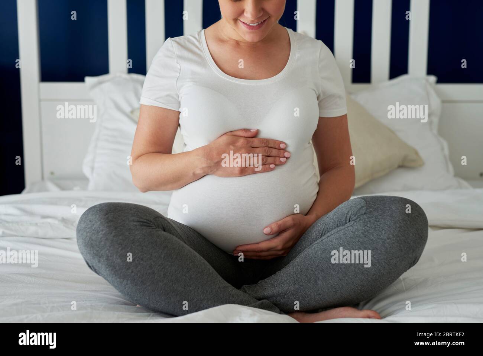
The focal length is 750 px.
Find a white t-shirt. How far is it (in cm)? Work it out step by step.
Pixel: (249, 111)
Edge pixels: (240, 244), (288, 29)
Apparent span = √((288 − 240)² + (244 − 29)²) = 220 px
Actual span ≈ 52.8 cm
Depth = focal length × actual span / apparent span = 750 × 52.8 / 220 = 180.0 cm
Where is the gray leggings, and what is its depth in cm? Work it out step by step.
Pixel: (265, 285)
Edge pixels: (86, 260), (422, 251)
Apparent span = √((422 − 86)² + (260 − 251)²) = 336 px
Actual span ≈ 72.9 cm
Depth = focal length × actual span / apparent span = 750 × 72.9 / 336 = 162.7 cm
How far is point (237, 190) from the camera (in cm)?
176.4
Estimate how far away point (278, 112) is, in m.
1.801
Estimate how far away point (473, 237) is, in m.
2.080
